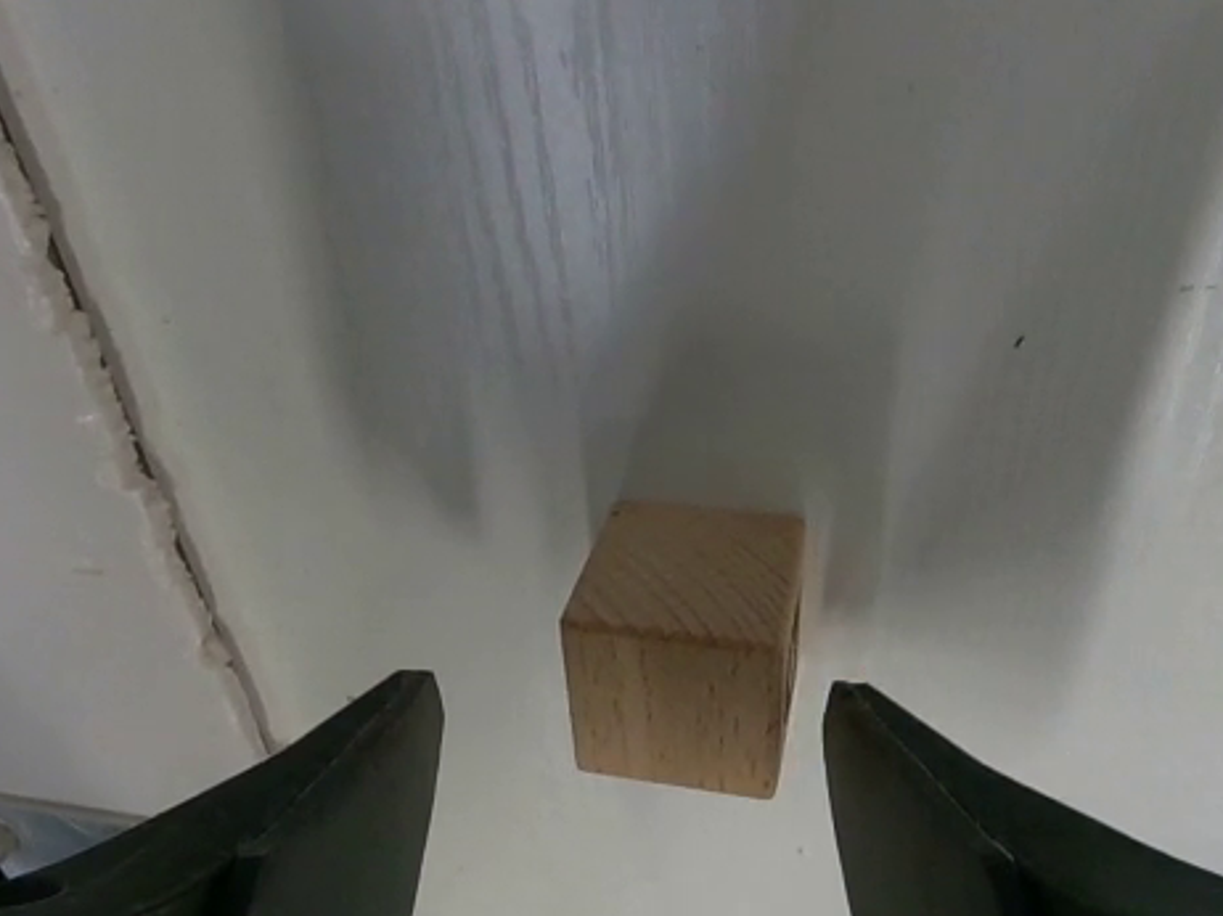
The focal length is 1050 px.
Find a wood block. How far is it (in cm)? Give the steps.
Location: (684, 607)
Opposite edges: (666, 783), (691, 508)
Span in pixels = √((691 - 666)² + (783 - 508)²) = 276 px
Physical span ≈ 3.8 cm
Depth = focal length × physical span / span in pixels = 1050 × 3.8 / 276 = 14.5 cm
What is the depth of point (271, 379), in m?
0.156
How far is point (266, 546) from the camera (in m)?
0.177
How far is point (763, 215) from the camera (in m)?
0.124
